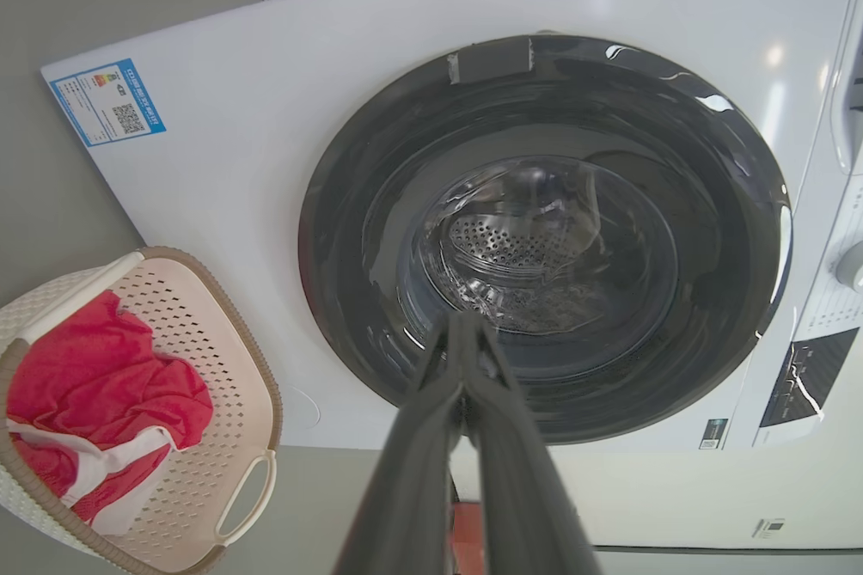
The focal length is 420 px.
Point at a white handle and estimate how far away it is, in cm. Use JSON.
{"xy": [225, 540], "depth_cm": 42.4}
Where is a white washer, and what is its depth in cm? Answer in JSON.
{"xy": [248, 82], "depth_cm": 37.2}
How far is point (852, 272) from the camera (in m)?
0.40
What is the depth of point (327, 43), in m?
0.35
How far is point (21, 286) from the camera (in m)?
0.38
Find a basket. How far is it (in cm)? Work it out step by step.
Pixel: (172, 547)
Endpoints: (20, 296), (228, 545)
Apparent size = √((228 - 20)² + (545 - 296)²) = 324 px
Real size ≈ 31.1 cm
Depth = focal length · real size / apparent size = 420 · 31.1 / 324 = 40.3 cm
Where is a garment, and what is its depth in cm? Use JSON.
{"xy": [107, 402], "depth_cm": 40.5}
